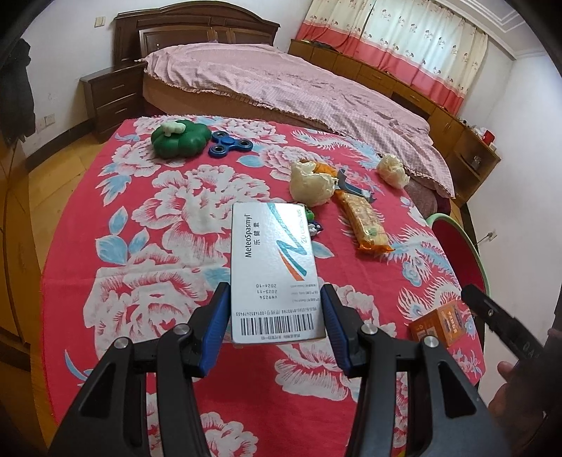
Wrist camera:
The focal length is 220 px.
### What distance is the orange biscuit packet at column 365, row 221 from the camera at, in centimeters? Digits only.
24.5

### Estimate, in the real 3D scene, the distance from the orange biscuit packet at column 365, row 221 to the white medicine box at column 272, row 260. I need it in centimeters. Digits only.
16.8

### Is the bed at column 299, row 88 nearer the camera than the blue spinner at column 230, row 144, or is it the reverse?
blue spinner

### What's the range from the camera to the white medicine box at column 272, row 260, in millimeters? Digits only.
120

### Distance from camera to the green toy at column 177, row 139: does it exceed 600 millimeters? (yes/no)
No

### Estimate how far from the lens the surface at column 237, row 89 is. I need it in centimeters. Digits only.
80.0

